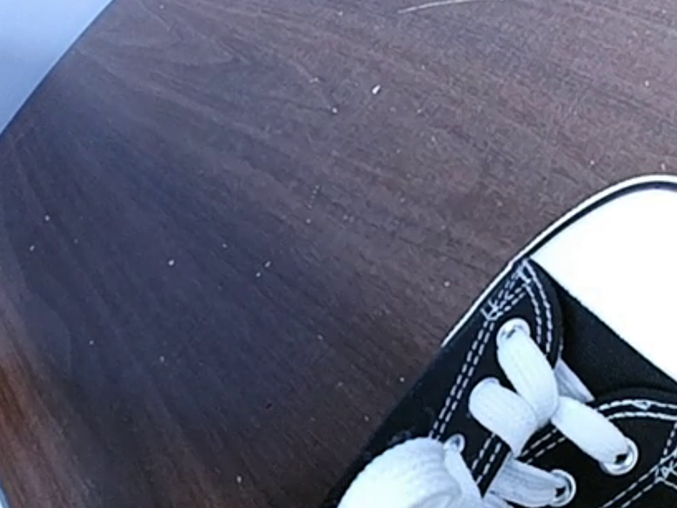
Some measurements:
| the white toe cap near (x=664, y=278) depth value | 0.13m |
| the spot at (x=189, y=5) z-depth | 0.38m |
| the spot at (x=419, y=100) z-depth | 0.24m |
